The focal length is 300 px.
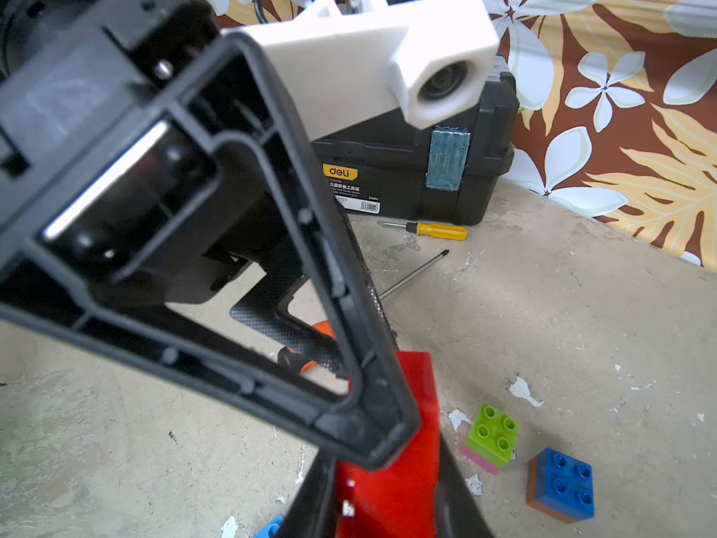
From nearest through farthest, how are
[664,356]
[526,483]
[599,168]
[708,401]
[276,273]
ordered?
[276,273]
[526,483]
[708,401]
[664,356]
[599,168]

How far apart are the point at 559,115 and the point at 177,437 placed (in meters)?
0.632

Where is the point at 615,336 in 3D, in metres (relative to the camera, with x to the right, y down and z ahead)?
(0.292, 0.071, 0.322)

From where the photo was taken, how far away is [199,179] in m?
0.063

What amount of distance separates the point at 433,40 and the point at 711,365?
1.435 ft

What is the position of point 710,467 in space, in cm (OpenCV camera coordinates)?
(30.2, 15.9, 23.8)

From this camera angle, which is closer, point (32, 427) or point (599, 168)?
point (32, 427)

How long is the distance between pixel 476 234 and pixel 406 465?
420mm

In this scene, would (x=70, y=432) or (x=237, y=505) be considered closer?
(x=237, y=505)

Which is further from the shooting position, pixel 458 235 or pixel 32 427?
pixel 458 235

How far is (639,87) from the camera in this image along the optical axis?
1.236ft

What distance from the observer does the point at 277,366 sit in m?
0.067

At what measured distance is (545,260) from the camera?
40.2cm

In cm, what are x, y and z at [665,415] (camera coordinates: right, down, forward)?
(29.2, 13.0, 26.6)

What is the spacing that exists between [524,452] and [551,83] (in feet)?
1.597

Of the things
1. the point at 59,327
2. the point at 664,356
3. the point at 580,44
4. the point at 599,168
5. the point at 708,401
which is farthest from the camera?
the point at 599,168

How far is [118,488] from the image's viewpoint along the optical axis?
0.258m

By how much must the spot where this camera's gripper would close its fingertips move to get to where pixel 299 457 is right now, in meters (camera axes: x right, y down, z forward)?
(-0.057, 0.100, 0.168)

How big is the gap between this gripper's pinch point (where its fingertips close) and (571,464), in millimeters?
211

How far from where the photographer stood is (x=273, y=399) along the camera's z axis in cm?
6.3

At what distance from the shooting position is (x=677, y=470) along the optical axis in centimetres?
23.8

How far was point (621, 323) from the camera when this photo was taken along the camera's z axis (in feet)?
1.091

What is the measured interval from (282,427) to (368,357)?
21 mm

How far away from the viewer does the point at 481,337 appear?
0.329 meters

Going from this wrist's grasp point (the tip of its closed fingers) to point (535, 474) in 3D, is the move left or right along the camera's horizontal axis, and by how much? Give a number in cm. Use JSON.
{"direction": "right", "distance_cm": 13.3}

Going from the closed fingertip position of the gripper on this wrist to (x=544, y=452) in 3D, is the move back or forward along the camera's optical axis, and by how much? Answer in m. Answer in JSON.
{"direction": "forward", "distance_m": 0.130}

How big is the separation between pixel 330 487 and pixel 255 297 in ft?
0.280
